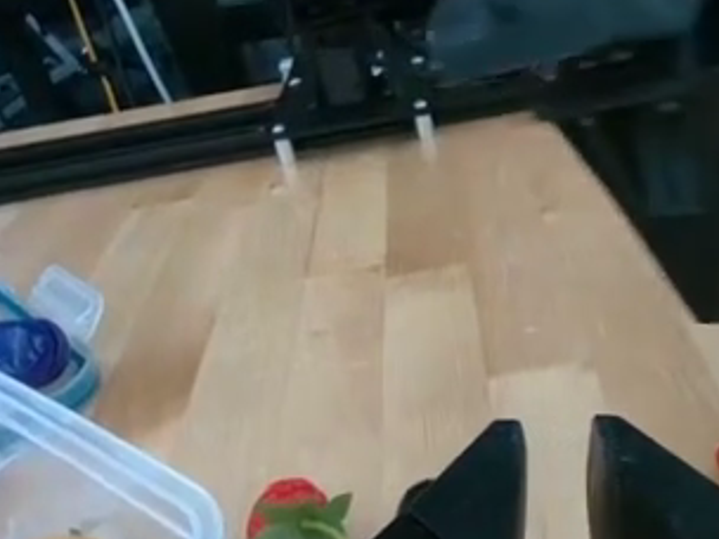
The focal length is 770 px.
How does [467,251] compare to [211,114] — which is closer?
[467,251]

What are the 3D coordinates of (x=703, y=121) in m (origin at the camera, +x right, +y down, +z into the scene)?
(0.088, -0.038, 0.188)

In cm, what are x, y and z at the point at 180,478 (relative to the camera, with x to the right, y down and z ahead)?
(-5.0, 6.0, 22.6)

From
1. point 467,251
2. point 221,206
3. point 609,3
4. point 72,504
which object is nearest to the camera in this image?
point 609,3

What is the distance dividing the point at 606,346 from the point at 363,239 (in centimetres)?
18.0

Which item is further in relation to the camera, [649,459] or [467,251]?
[467,251]

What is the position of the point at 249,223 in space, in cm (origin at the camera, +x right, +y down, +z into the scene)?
(-6.9, -2.9, 52.4)

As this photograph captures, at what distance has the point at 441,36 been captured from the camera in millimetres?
186

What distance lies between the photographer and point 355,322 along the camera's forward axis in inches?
15.61

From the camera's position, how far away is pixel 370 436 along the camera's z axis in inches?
12.71

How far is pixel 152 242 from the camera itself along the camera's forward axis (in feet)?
1.739

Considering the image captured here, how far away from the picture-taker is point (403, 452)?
310 millimetres

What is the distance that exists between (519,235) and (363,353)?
0.406 feet

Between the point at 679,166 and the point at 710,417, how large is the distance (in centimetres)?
13.3

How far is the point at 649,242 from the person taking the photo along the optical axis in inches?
8.27

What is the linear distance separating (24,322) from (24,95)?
2.162m

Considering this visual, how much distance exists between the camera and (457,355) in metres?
0.354

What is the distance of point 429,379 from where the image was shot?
34.5cm

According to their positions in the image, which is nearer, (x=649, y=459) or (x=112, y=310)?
(x=649, y=459)

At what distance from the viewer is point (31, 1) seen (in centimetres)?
93.2

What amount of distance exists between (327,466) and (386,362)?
6.7 centimetres

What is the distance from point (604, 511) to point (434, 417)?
239mm

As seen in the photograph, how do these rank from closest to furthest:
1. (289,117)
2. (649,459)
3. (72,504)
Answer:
(649,459) < (72,504) < (289,117)
